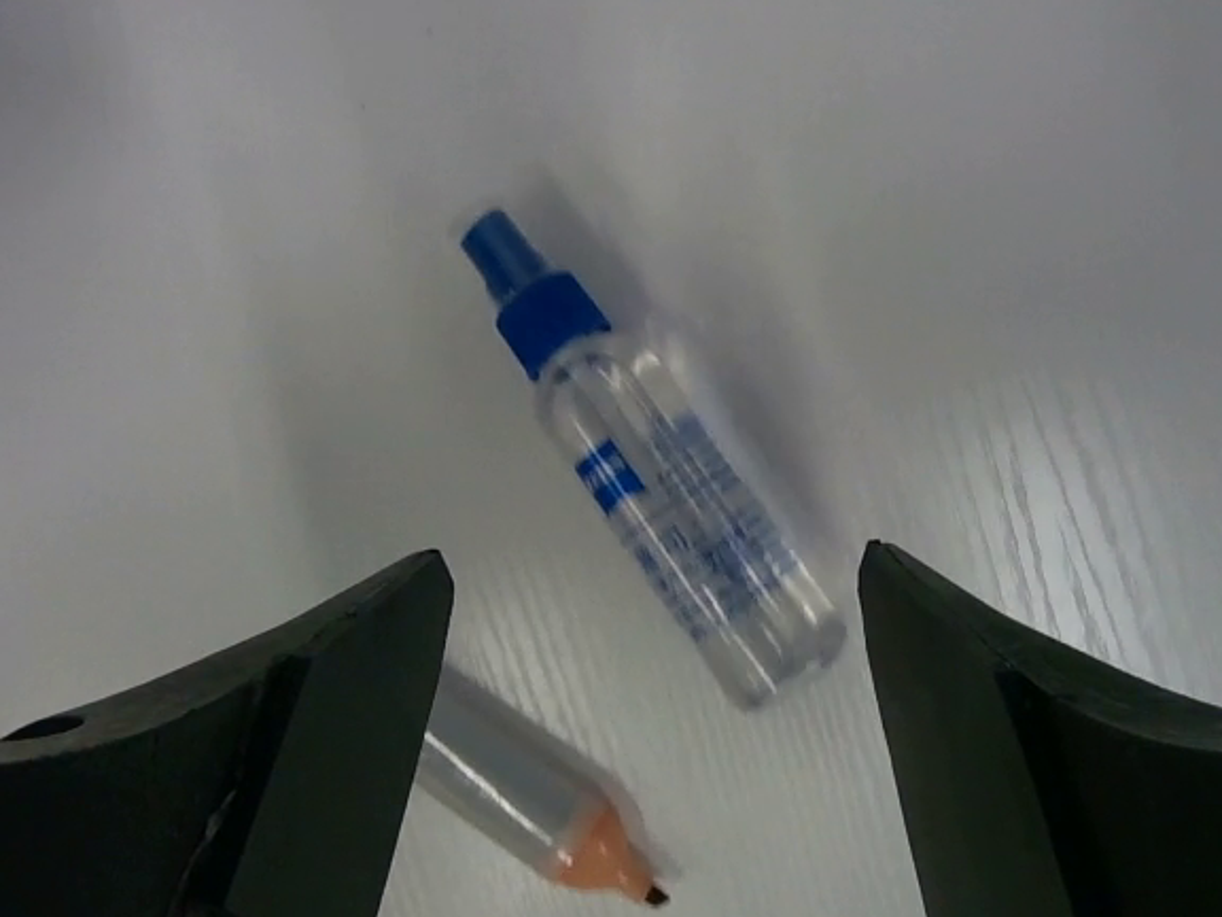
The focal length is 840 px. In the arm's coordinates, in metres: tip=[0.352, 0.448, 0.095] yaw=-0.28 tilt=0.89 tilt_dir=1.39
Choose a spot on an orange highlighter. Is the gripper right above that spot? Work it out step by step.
Orange highlighter: at (493, 765)
Going straight down, the gripper lands at: (679, 543)
Offset right in the image ≈ -0.053 m
Offset up in the image ≈ -0.059 m
Image right, in the arm's axes = (cos(yaw), sin(yaw)) = (cos(-0.28), sin(-0.28)) = (0.961, -0.276)
Image up, in the arm's axes = (-sin(yaw), cos(yaw)) = (0.276, 0.961)
Move = offset right × image right + offset up × image up = -0.053 × (0.961, -0.276) + (-0.059) × (0.276, 0.961) = (-0.067, -0.042) m
Goal = tip + move = (0.352, 0.448) + (-0.067, -0.042) = (0.285, 0.406) m
Length of the move = √((-0.067)² + (-0.042)²) = 0.079 m
Lined up (within 0.02 m)? 0.079 ≥ 0.02, so no
